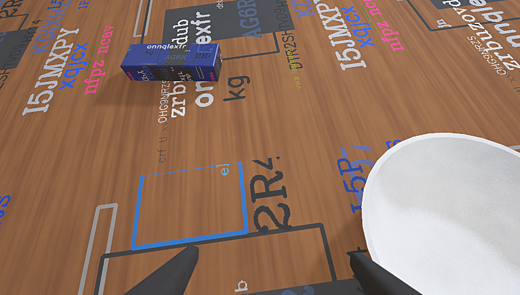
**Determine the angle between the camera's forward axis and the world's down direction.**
28 degrees.

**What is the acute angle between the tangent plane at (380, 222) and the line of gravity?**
54 degrees.

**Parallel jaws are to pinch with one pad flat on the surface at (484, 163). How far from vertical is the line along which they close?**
52 degrees.

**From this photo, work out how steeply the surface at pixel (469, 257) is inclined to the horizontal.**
0 degrees.

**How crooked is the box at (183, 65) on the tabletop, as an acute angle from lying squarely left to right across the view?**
4 degrees.

